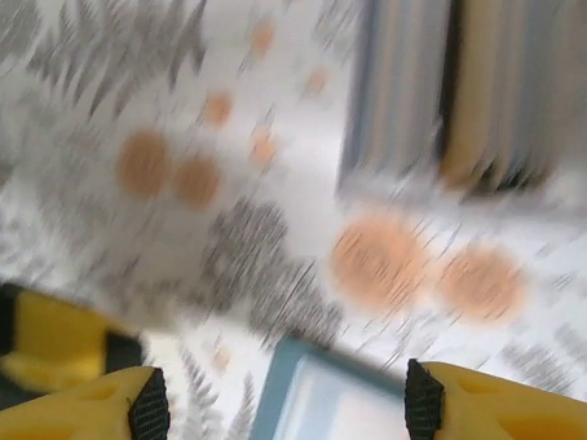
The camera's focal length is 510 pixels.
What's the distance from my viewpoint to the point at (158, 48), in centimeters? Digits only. 28.6
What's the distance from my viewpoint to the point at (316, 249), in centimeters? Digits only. 23.2
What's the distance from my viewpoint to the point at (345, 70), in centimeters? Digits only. 23.0
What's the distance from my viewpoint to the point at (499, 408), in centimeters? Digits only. 7.3
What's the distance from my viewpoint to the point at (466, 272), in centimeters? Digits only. 20.1
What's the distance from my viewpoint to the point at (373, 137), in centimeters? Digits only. 16.2
